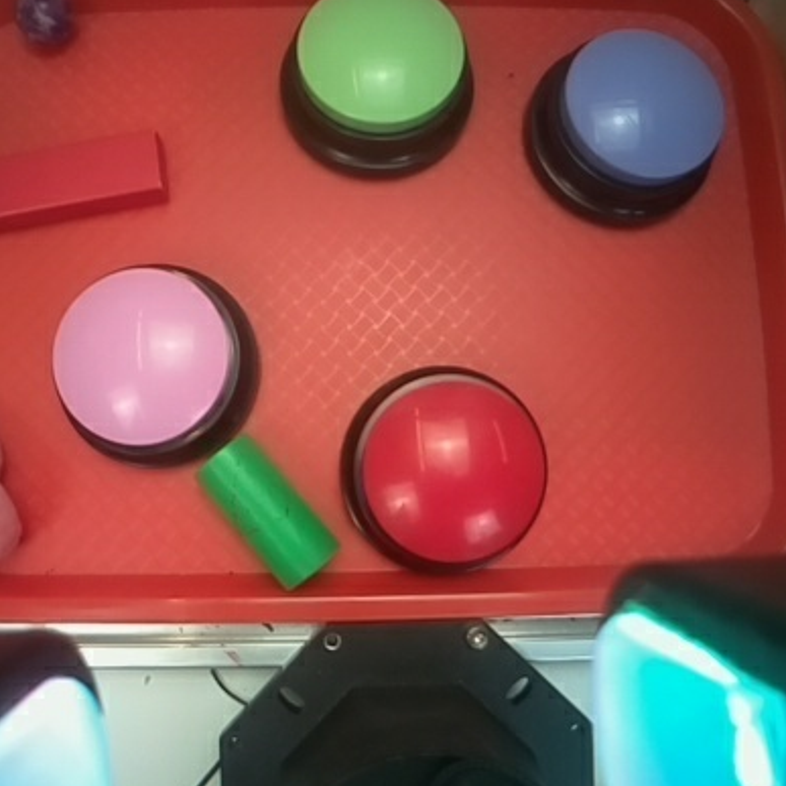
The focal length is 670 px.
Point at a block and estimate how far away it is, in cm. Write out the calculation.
Pixel: (63, 181)
Endpoints: (55, 147), (67, 217)
Apparent size = √((67 - 55)² + (217 - 147)²) = 71 px
Real size ≈ 3.1 cm
Depth = focal length × real size / apparent size = 670 × 3.1 / 71 = 29.3 cm
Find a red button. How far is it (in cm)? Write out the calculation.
Pixel: (451, 468)
Endpoints: (342, 470), (545, 470)
Apparent size = 545 - 342 = 203 px
Real size ≈ 8.1 cm
Depth = focal length × real size / apparent size = 670 × 8.1 / 203 = 26.7 cm
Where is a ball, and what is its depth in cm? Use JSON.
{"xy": [41, 13], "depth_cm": 28.5}
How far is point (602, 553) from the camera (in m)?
0.292
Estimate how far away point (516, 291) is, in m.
0.300
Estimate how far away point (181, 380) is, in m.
0.261
